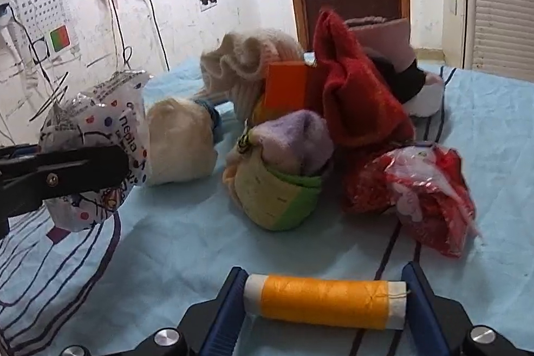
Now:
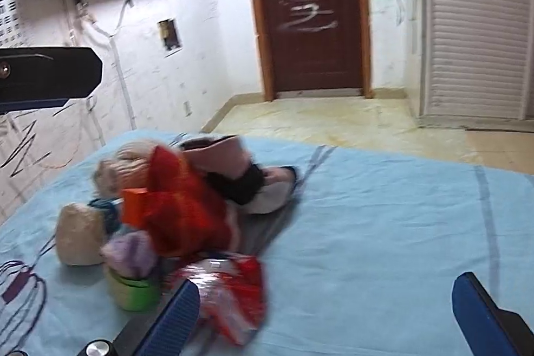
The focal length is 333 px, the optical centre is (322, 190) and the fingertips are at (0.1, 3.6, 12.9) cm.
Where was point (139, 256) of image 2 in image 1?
[312, 141]
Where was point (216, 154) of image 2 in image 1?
[388, 35]
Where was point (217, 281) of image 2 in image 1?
[436, 171]
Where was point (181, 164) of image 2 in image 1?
[353, 37]
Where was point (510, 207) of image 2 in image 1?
out of view
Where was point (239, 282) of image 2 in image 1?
[449, 176]
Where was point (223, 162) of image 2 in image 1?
[395, 46]
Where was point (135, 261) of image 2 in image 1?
[305, 148]
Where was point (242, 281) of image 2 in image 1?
[450, 176]
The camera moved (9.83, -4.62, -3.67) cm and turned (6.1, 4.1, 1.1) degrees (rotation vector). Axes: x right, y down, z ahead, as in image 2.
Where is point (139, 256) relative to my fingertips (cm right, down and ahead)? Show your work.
In image 1: (312, 141)
Lens distortion: too large to triangulate
Depth by eye ≈ 18.0 cm
Right of the camera ≈ -11.3 cm
Down from the camera ≈ 4.1 cm
From the fingertips = (right, down, depth) − fingertips = (-11.3, 4.1, 18.0) − (0.1, 3.6, 12.9) = (-11.4, 0.5, 5.1) cm
Between the fingers? no
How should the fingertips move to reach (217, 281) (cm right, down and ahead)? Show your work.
In image 1: (436, 171)
Lens distortion: small
With the camera's turn undone = (436, 171) rotated by (-6.1, -4.1, -1.1) degrees = (410, 205)
Parallax in x = 410 − 217 = 193 px
Pixels from centre = 410 − 322 = 88 px
Depth = (focal length × move right − pixels from centre × move ahead) / parallax = (333 × 9.83 − 88 × (-3.67)) / 193 = (3273.39 − (-322.96)) / 193 = 3596.35 / 193 = 18.6 cm
Right of the camera ≈ -6.3 cm
Down from the camera ≈ 5.4 cm
From the fingertips = (right, down, depth) − fingertips = (-6.3, 5.4, 18.6) − (0.1, 3.6, 12.9) = (-6.4, 1.8, 5.7) cm
Between the fingers? no
